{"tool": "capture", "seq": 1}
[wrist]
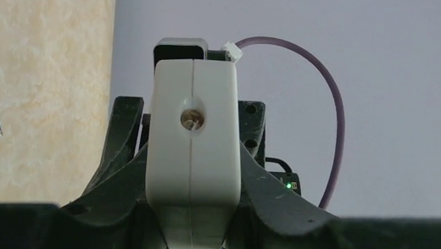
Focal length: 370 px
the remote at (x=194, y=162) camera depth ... 8.2 centimeters.
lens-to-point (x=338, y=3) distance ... 87.7 centimeters.
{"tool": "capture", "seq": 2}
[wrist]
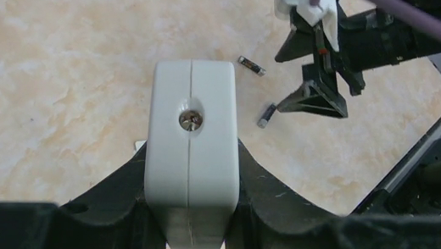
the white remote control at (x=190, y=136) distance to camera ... 8.0 centimeters.
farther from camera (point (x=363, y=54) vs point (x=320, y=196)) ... Point (x=320, y=196).
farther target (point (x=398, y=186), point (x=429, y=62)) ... Point (x=429, y=62).
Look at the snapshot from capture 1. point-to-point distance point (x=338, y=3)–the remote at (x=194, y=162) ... 89.7 centimeters.
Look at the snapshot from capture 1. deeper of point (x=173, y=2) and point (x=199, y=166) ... Point (x=173, y=2).
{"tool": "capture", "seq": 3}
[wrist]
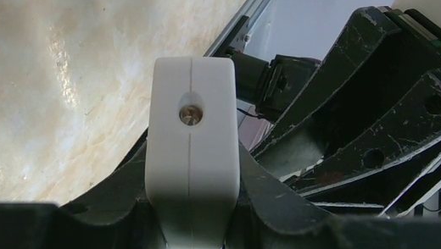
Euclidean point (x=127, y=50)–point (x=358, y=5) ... 57.0 centimeters.
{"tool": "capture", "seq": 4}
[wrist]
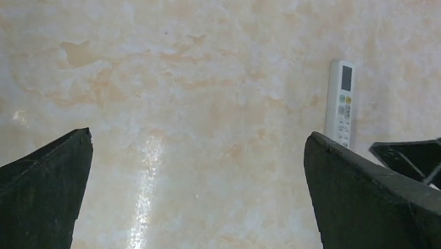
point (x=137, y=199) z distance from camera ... 41.9 centimeters.
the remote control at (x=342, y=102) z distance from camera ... 57.4 centimeters.
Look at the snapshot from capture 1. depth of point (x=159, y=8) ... 91.6 centimeters.
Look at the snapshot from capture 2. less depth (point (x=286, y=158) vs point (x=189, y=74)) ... Point (x=189, y=74).
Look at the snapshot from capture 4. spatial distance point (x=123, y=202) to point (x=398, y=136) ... 50.7 centimeters.
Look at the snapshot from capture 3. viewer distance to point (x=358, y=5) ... 69.7 centimeters.
